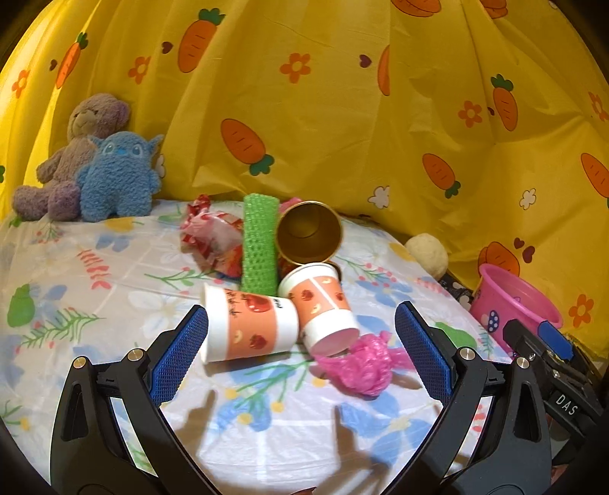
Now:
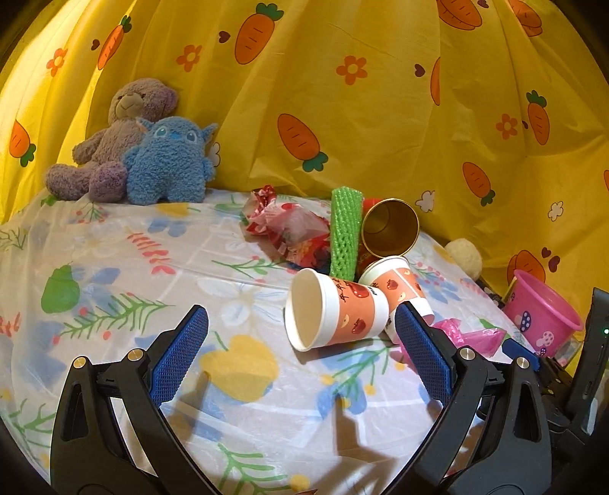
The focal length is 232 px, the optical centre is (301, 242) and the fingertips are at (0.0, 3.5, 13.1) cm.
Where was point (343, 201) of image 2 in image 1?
[251, 210]
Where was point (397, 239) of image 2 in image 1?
[323, 244]
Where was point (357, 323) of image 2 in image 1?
[255, 339]
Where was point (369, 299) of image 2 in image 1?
[270, 313]
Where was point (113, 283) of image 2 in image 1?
[61, 299]
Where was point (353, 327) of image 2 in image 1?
[251, 343]
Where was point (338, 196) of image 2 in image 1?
[247, 204]
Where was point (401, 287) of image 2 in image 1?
[316, 298]
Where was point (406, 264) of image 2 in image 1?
[330, 270]
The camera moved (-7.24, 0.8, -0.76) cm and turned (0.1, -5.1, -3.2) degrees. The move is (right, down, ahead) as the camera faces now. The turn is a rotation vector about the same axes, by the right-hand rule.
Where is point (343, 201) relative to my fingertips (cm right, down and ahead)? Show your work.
In image 1: (251, 210)
Lens distortion: small
Without the rotation = (251, 210) rotated by (-0.1, 5.1, 3.2) degrees = (274, 209)
Parallax in x = 274 - 343 = -69 px
Pixels from centre = 274 - 301 = -27 px
Depth = (focal length · move right - pixels from centre · move ahead) / parallax = (232 · (-7.24) - (-27) · (-0.76)) / (-69) = (-1679.68 - 20.52) / (-69) = -1700.2 / (-69) = 24.6 cm
Right of the camera = (x - centre x) · depth / focal length = (343 - 301) · 24.6 / 232 = 4.5 cm
Down from the camera = (y - centre y) · depth / focal length = (201 - 242) · 24.6 / 232 = -4.3 cm
From the fingertips = (right, down, depth) - fingertips = (4.5, -4.3, 24.6) - (0.0, 3.5, 13.1) = (4.5, -7.8, 11.5) cm
Would the fingertips close on that exact spot? no
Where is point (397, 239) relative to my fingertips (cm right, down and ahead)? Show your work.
In image 1: (323, 244)
Lens distortion: too large to triangulate
Estimated depth ≈ 27.4 cm
Right of the camera ≈ 12.1 cm
Down from the camera ≈ -0.4 cm
From the fingertips = (right, down, depth) - fingertips = (12.1, -0.4, 27.4) - (0.0, 3.5, 13.1) = (12.1, -3.9, 14.3) cm
Would the fingertips close on that exact spot? no
